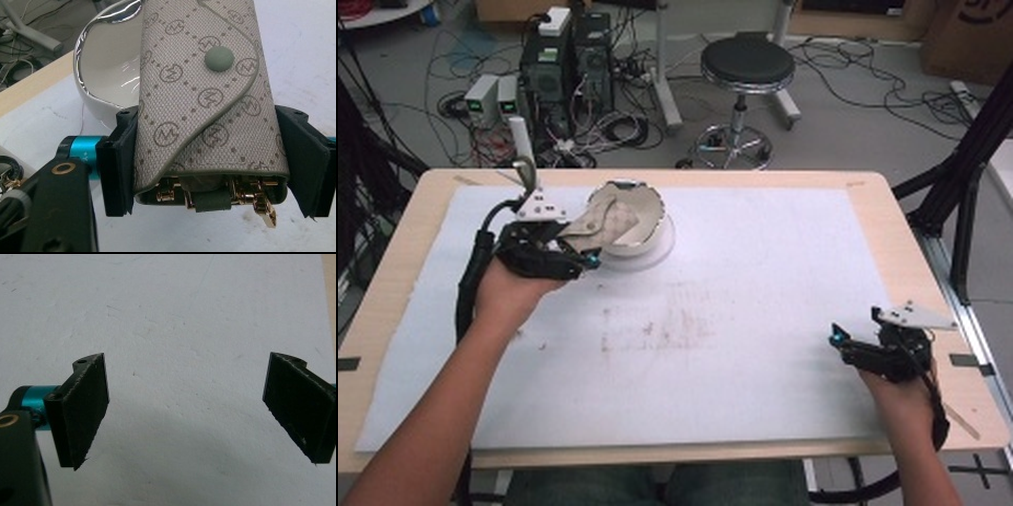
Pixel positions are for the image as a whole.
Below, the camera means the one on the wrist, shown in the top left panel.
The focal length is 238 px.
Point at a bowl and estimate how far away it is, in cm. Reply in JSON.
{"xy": [106, 71], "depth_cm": 23.9}
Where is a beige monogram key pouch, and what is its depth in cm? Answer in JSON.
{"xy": [205, 92], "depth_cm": 9.2}
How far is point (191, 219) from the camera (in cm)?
21.0
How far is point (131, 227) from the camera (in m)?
0.210
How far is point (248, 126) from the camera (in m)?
0.090
